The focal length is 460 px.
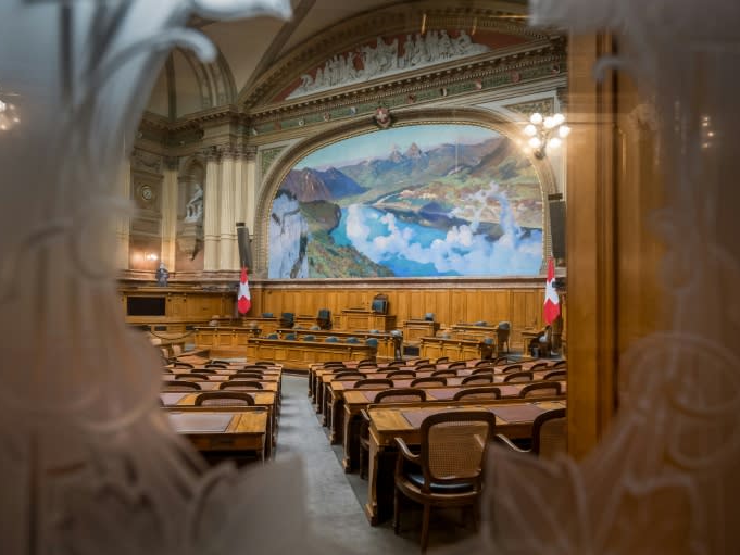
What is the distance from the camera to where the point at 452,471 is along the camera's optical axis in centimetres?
266

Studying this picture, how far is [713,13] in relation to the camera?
37.0 inches

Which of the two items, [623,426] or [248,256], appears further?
[248,256]

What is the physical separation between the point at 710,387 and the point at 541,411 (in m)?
2.49

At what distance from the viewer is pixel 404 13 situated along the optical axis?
13.7m

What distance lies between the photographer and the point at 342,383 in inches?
188

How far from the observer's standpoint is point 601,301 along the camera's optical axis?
46.3 inches

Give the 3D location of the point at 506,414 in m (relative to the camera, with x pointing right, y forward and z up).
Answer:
(0.94, 3.17, -0.94)

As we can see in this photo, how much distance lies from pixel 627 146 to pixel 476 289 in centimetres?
1257

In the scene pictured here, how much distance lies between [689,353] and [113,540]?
3.93 feet

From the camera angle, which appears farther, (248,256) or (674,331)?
(248,256)

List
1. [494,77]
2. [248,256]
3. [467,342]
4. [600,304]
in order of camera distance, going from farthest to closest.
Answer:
[248,256] → [494,77] → [467,342] → [600,304]

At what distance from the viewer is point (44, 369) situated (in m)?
0.87

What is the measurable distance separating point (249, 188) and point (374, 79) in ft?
19.2

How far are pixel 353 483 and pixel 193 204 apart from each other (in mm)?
15806

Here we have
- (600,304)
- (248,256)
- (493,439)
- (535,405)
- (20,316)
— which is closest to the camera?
(20,316)

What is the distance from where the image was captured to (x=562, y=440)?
2.65 metres

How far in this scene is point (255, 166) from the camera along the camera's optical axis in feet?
55.1

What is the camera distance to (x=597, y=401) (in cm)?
116

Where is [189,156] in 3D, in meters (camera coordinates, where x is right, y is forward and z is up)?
(-6.64, 17.21, 4.45)

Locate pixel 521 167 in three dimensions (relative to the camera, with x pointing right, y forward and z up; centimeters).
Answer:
(421, 1287, 306)

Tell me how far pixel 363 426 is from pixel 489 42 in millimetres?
12630

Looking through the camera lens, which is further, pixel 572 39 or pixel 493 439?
pixel 493 439
